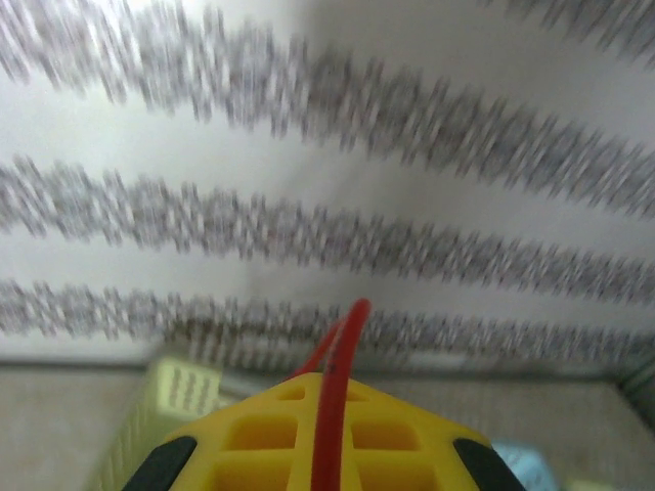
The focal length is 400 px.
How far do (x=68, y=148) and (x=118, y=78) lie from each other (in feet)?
0.230

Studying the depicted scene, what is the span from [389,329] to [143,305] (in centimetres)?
29.5

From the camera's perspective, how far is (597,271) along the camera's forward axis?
0.524m

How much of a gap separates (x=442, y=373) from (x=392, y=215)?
1.041 ft

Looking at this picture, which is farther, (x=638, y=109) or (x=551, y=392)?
(x=551, y=392)

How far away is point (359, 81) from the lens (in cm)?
31.0

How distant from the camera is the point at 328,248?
16.27 inches

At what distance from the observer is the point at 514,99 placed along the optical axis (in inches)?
13.56

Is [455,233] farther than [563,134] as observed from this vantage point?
Yes

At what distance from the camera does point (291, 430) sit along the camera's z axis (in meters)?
0.072

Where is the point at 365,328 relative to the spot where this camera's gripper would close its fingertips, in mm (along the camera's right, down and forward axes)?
(56, 67, 416)

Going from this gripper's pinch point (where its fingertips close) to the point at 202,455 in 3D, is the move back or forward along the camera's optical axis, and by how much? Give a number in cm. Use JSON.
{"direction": "back", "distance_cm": 3.4}

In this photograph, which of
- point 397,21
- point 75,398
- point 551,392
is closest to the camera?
point 397,21

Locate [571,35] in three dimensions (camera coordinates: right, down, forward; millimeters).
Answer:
(200, -170, 317)

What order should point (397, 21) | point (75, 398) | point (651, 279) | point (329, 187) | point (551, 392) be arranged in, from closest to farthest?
point (397, 21)
point (329, 187)
point (75, 398)
point (651, 279)
point (551, 392)

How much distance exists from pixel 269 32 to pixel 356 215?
17.9 centimetres

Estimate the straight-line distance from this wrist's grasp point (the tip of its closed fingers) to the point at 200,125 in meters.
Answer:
0.268

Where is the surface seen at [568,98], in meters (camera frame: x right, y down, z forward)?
(0.220, -0.133, 0.353)

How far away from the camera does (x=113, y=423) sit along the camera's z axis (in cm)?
40.2

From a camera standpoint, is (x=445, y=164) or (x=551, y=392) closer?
(x=445, y=164)

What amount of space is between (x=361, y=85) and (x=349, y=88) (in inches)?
0.40

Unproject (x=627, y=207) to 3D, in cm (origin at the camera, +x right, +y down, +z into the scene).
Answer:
(35.1, -4.8, 45.5)

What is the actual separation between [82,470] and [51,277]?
0.586ft

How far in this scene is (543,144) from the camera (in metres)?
0.379

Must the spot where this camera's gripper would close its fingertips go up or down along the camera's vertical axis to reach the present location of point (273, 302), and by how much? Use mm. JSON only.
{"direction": "down", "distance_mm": 25}

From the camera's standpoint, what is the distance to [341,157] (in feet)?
1.144

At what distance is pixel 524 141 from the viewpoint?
14.72 inches
